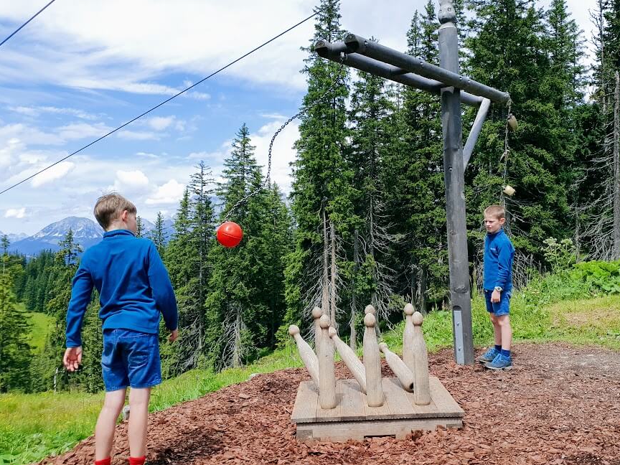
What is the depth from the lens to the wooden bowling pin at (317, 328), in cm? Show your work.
Opposite edges: (317, 306), (317, 355)
Real size across the line of sight ~ 41.1 cm
Size in pixels = 355 - 306 = 49 px
Focal length ~ 490 px
Depth = focal length * real size / size in pixels = 490 * 41.1 / 49 = 411.0 cm
